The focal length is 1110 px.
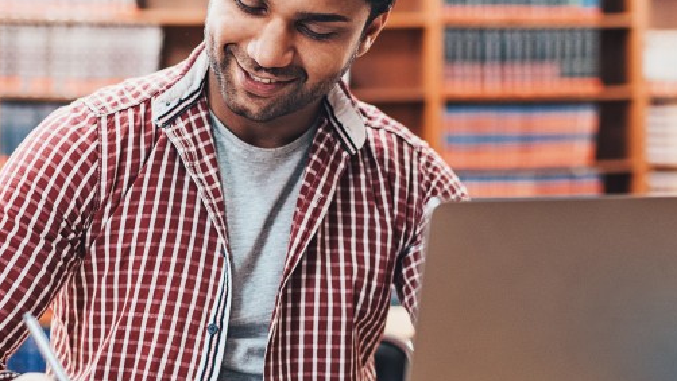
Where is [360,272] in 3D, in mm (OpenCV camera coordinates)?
(29, 107, 1437)

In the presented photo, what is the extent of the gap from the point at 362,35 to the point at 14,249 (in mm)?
505

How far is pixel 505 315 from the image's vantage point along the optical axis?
2.53ft

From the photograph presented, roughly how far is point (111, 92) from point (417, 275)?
0.46 metres

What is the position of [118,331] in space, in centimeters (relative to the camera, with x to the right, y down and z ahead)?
(-26, 17, 134)

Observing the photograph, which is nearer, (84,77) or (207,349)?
(207,349)

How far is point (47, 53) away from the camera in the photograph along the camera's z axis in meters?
4.45

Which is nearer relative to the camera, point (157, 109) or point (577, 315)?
point (577, 315)

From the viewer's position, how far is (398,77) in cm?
472

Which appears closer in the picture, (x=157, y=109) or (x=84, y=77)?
(x=157, y=109)

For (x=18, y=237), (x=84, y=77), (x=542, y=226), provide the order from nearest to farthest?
(x=542, y=226), (x=18, y=237), (x=84, y=77)

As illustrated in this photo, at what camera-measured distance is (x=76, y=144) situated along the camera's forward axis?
52.6 inches

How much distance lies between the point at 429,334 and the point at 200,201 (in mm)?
671

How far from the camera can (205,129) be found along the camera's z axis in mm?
1396

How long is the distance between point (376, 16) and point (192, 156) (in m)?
0.31

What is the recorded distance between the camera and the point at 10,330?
1251mm

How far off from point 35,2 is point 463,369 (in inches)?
157

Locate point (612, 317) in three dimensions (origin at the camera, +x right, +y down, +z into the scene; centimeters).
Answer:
(21, 9, 82)

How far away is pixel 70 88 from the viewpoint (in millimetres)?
4458

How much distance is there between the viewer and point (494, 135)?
4.52 metres

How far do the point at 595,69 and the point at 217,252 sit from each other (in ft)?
11.3

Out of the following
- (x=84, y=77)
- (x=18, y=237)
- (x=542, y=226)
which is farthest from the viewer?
(x=84, y=77)

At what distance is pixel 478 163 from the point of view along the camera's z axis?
4527 mm
